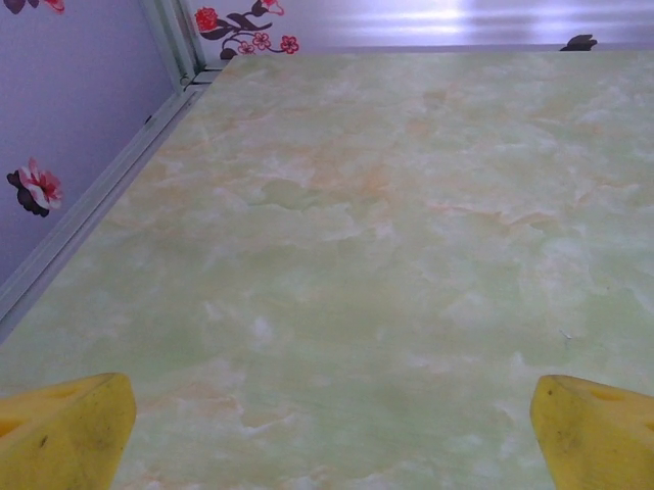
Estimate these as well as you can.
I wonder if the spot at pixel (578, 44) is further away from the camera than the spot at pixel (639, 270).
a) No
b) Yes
b
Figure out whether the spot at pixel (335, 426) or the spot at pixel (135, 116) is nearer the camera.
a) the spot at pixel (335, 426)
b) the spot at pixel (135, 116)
a
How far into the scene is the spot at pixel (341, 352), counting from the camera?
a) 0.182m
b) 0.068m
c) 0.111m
a
